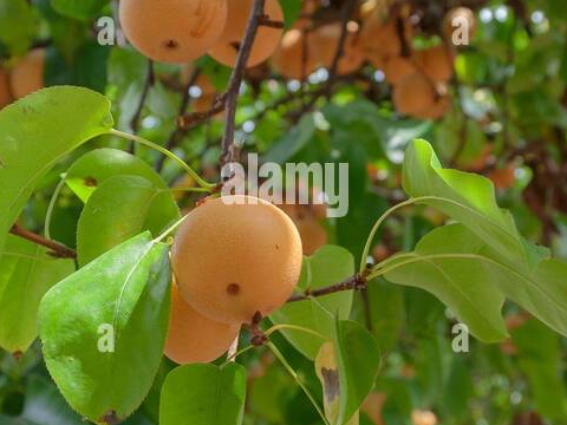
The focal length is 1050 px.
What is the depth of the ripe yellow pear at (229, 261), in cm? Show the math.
Opposite edges: (170, 258), (303, 258)
Physical size ~ 7.7 cm
Size in pixels = 303 - 170 = 133 px
Depth = focal length * physical size / size in pixels = 1050 * 7.7 / 133 = 60.8 cm
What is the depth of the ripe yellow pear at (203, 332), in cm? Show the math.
Opposite edges: (171, 294), (237, 339)
Physical size ~ 5.2 cm
Size in pixels = sqrt((237 - 171)**2 + (339 - 294)**2) = 80 px
Depth = focal length * physical size / size in pixels = 1050 * 5.2 / 80 = 68.2 cm
